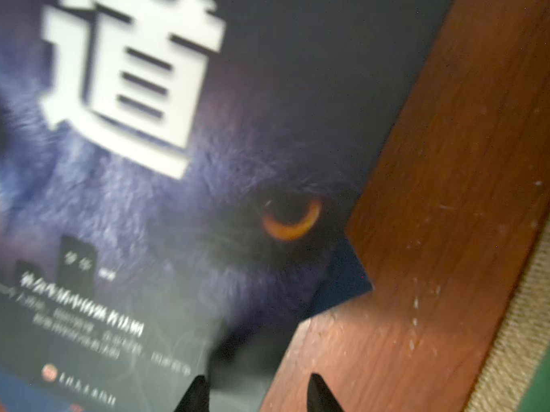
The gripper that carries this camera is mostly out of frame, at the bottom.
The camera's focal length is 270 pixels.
<question>How much left-right adjustment before the fingers are lined up with the dark book at (142, 150)?</question>
<answer>Left: 0.034 m.</answer>
<question>fingertips to the dark book at (142, 150), forward component along the gripper's axis only?</question>
<answer>0.015 m.</answer>
